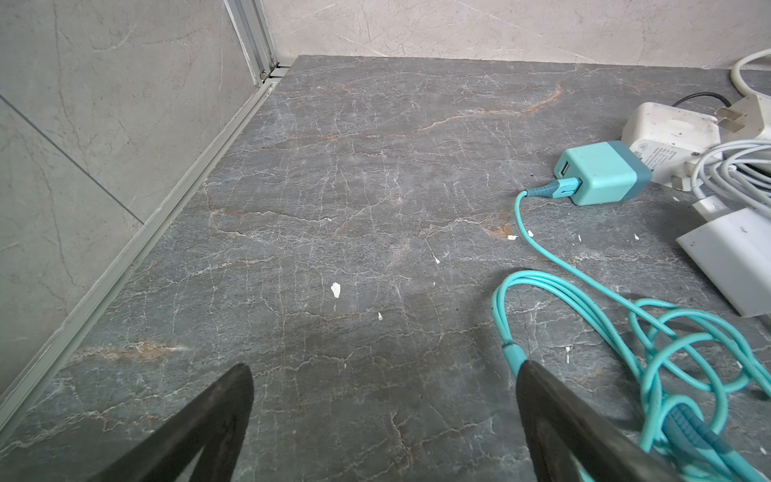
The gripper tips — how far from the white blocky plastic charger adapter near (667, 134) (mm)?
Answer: About 274mm
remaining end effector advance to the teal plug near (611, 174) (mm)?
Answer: About 126mm
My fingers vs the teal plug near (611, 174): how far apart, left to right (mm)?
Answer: Right: 162mm
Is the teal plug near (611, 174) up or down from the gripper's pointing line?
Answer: Up
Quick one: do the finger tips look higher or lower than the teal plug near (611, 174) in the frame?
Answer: Lower
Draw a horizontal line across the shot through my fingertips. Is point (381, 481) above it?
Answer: No
